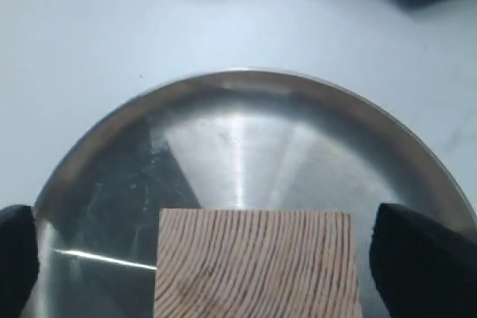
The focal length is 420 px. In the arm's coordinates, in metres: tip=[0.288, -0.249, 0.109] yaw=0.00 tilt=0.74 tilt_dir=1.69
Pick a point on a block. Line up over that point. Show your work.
Block: at (257, 289)
Going straight down, the gripper lands at: (218, 267)
Error right in the image ≈ 0.015 m
Error up in the image ≈ -0.008 m
Image right, in the arm's axes = (cos(yaw), sin(yaw)) = (cos(0.00), sin(0.00)) = (1.000, 0.000)
Image up, in the arm's axes = (-sin(yaw), cos(yaw)) = (0.000, 1.000)
Move = error right × image right + error up × image up = 0.015 × (1.000, 0.000) + (-0.008) × (0.000, 1.000) = (0.015, -0.008) m
New position = tip + move = (0.288, -0.249) + (0.015, -0.008) = (0.303, -0.257) m
Distance to move = √(0.015² + (-0.008)²) = 0.017 m
Lined up to begin with (within 0.02 m)? 0.017 < 0.02, so yes
